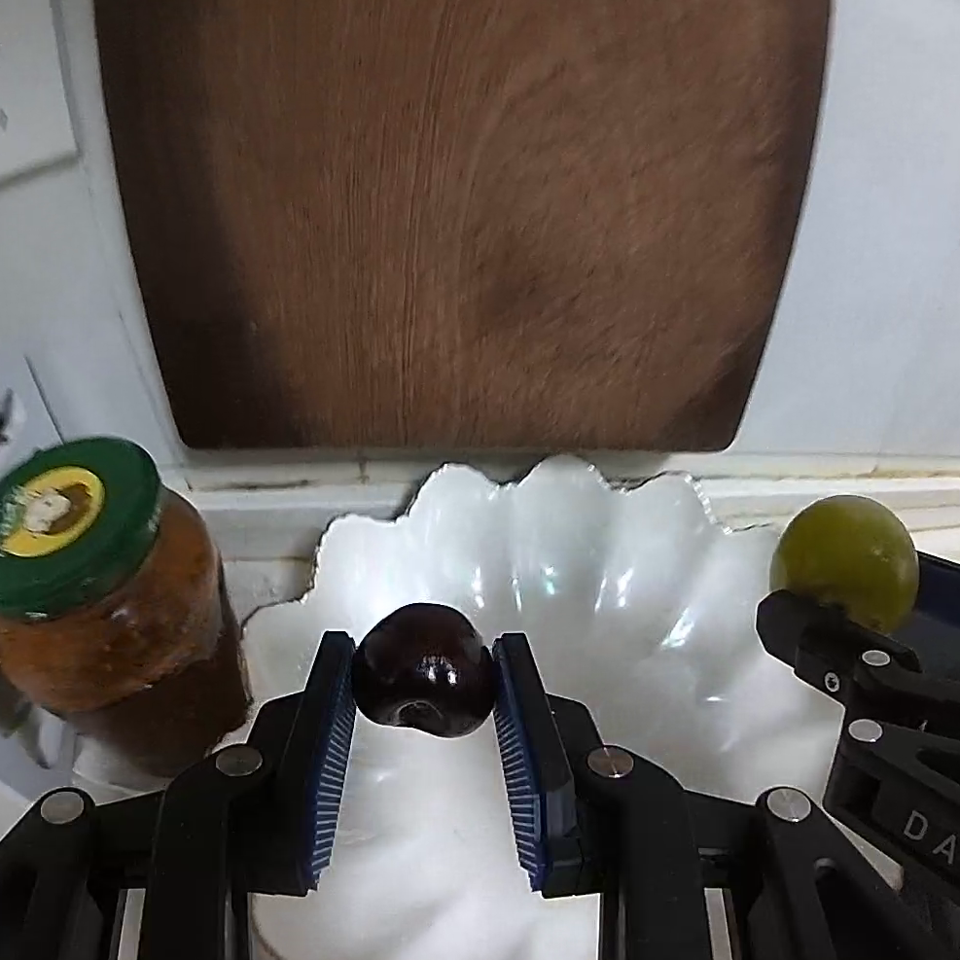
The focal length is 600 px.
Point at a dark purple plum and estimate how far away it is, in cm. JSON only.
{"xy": [423, 681], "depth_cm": 11.0}
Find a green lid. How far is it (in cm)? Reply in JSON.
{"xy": [64, 524], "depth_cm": 17.4}
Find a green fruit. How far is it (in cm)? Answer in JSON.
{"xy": [844, 562], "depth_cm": 13.0}
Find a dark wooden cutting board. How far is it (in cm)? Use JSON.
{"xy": [460, 149], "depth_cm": 18.1}
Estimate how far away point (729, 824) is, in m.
0.062
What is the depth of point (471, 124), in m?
0.175
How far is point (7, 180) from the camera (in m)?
0.195
